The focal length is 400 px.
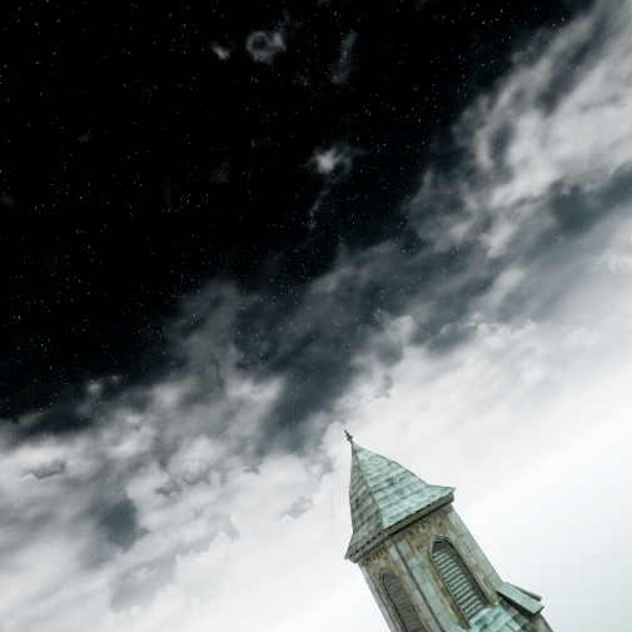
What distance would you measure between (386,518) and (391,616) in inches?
230

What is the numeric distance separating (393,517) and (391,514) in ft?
0.77

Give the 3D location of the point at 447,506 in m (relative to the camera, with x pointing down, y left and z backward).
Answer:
(11.92, -7.72, -24.88)

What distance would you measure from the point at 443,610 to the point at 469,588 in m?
2.11

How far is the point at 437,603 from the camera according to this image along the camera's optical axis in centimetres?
2097

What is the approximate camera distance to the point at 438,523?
2394 cm

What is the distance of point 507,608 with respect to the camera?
71.1 feet

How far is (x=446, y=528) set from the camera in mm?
23894

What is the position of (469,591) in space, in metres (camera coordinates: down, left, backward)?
(14.89, -7.93, -22.01)

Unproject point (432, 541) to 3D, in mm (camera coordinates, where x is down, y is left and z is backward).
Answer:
(12988, -6320, -23066)

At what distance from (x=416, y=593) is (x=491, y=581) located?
174 inches

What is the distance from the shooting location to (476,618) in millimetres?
21091

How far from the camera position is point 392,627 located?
929 inches

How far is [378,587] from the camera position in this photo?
79.4ft

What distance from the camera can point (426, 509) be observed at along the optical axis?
2398 centimetres

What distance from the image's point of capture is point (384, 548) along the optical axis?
2314 cm
